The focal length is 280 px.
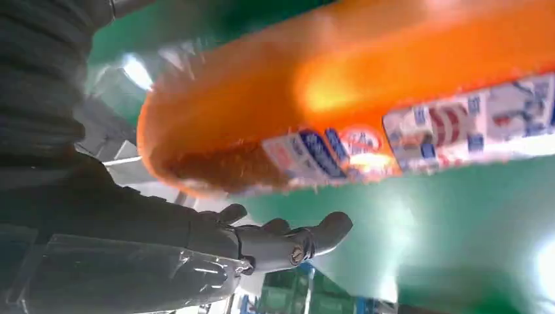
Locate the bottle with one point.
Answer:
[341,99]

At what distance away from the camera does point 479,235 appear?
0.853 feet

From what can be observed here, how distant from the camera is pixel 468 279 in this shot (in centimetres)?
38.7
